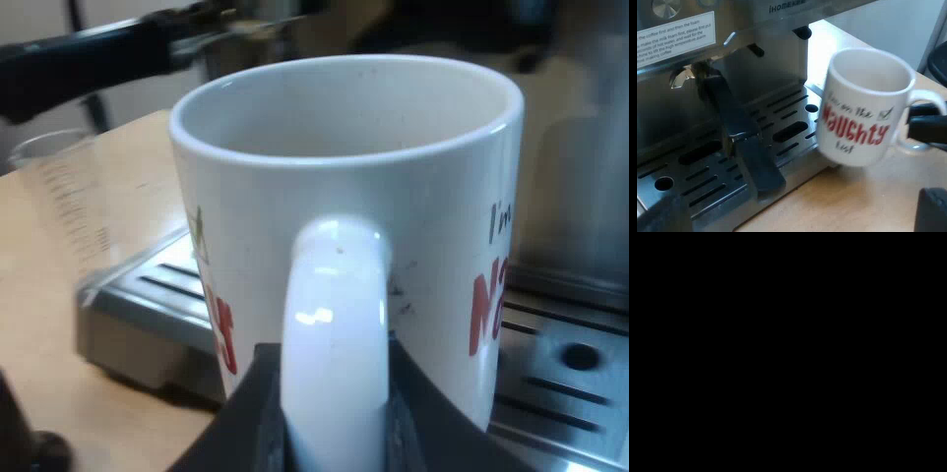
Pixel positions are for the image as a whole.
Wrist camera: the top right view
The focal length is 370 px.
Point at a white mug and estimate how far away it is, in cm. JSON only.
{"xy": [861, 109], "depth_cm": 34.2}
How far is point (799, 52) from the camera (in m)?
0.515
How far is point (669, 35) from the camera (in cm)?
23.6
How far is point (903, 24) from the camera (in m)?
1.435
